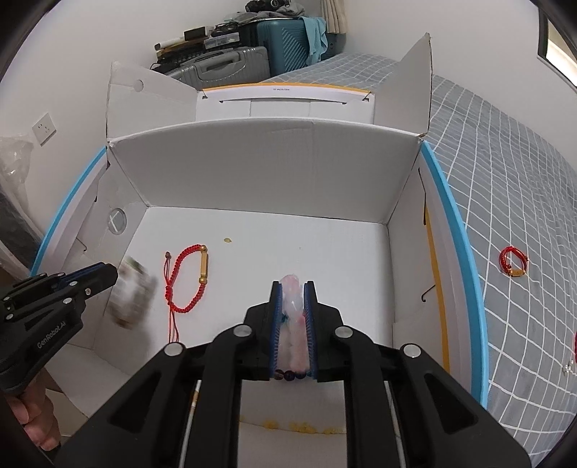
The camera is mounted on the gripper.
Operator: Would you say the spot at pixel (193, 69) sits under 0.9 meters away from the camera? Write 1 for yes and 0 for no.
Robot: 1
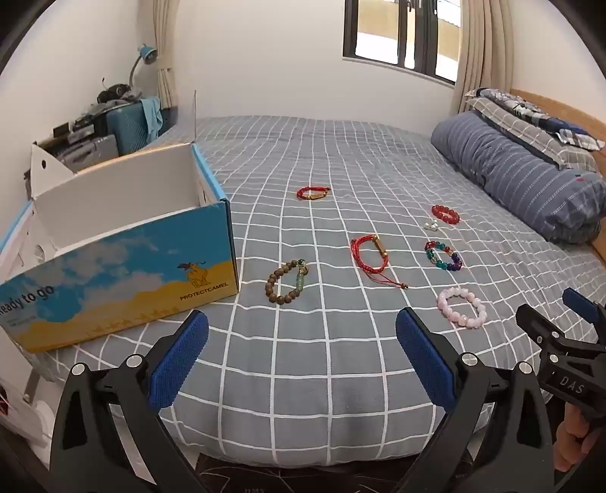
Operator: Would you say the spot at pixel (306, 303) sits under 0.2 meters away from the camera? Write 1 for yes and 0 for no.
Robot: 0
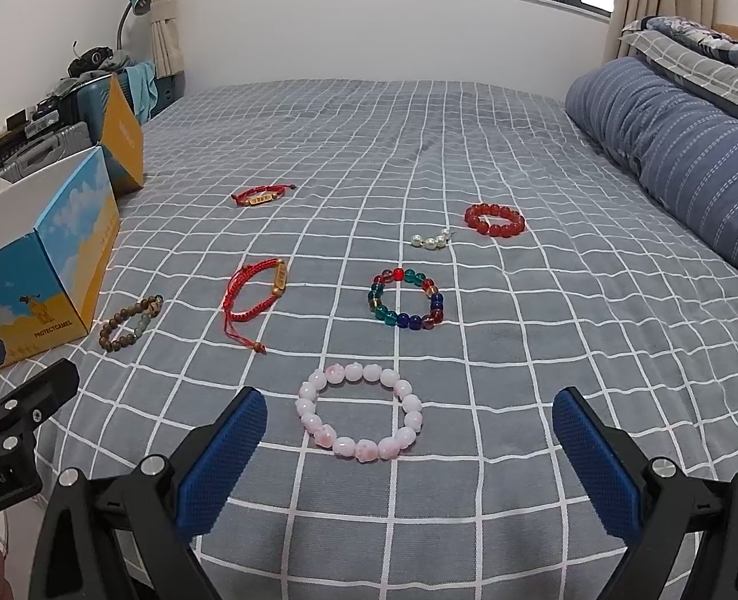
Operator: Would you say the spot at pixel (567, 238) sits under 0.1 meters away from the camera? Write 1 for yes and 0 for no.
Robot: 0
